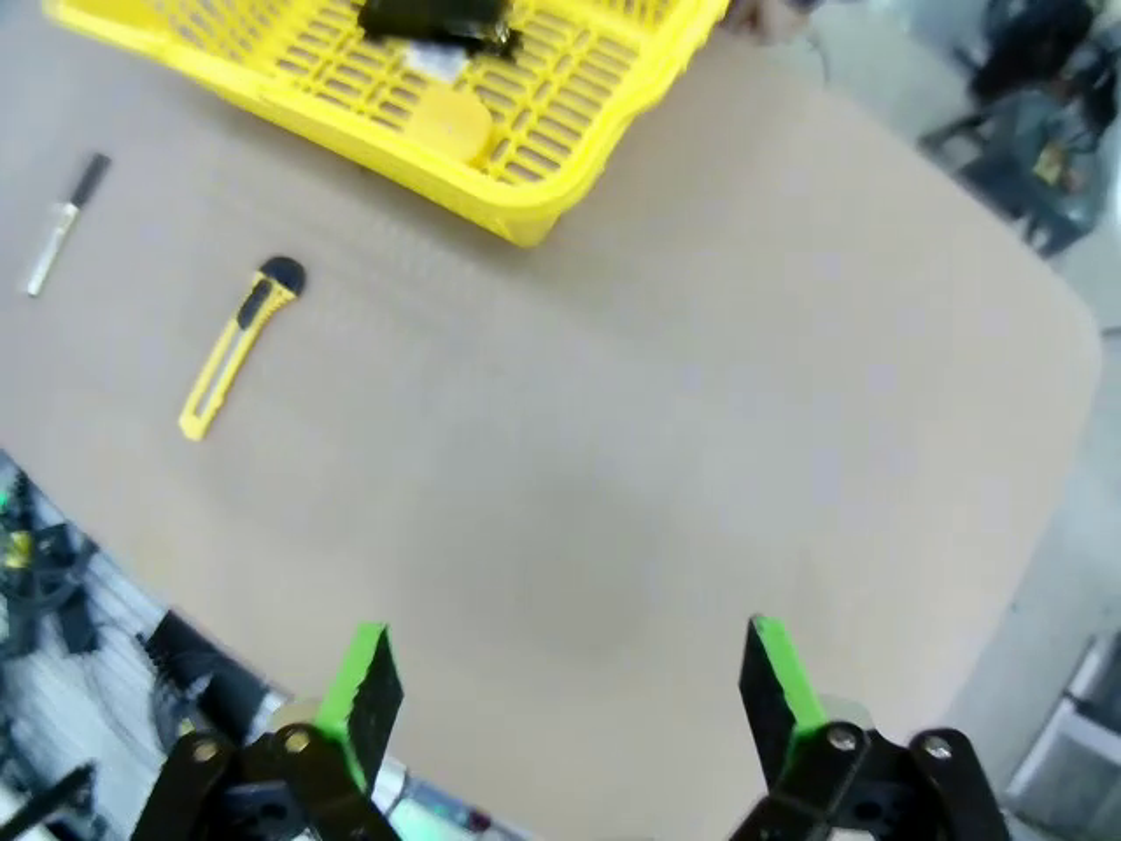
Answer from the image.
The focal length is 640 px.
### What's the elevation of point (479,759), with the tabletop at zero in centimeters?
0.0

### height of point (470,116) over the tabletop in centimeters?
3.0

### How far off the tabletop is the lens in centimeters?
40.6

